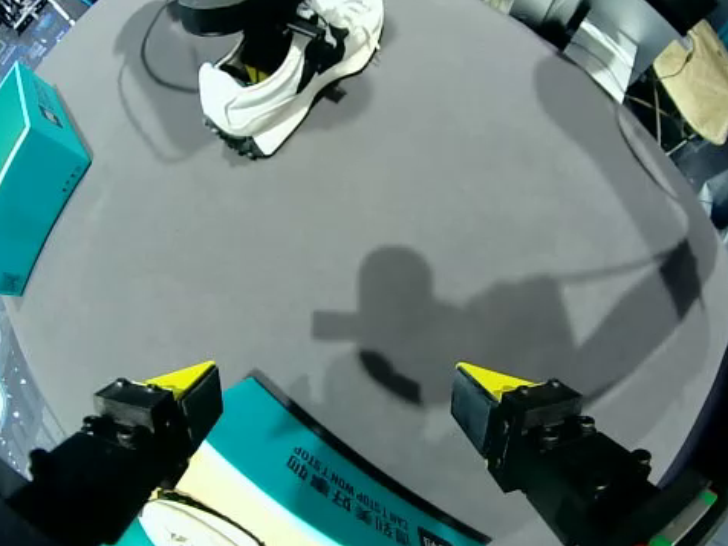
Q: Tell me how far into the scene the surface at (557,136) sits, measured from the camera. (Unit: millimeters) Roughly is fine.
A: 329 mm
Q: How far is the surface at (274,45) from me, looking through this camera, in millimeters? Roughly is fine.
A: 254 mm
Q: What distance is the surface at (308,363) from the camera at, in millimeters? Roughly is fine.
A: 313 mm
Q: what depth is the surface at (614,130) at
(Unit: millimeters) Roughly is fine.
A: 329 mm
